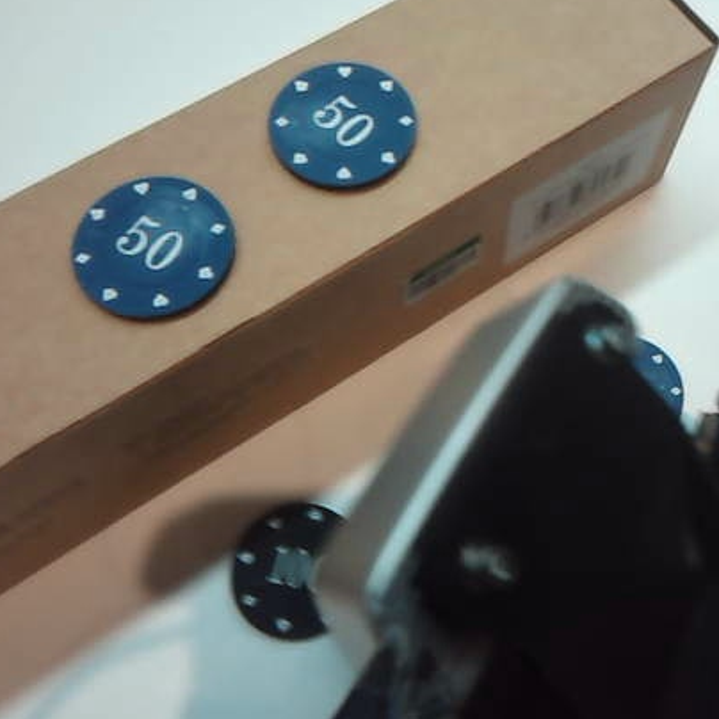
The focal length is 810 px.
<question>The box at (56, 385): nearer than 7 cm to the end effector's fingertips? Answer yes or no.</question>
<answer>No.</answer>
